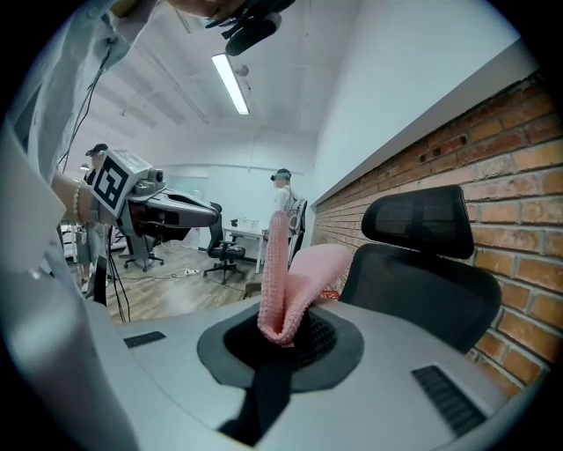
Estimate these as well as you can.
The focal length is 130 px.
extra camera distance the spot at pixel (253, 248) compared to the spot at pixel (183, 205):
9.3 ft
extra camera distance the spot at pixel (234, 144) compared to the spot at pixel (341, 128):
6.3 ft
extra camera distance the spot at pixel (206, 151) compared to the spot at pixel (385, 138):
8.6 ft
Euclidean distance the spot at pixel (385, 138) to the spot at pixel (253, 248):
9.6 ft
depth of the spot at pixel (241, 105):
6.2 ft
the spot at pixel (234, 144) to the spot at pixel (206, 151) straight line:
2.8 ft
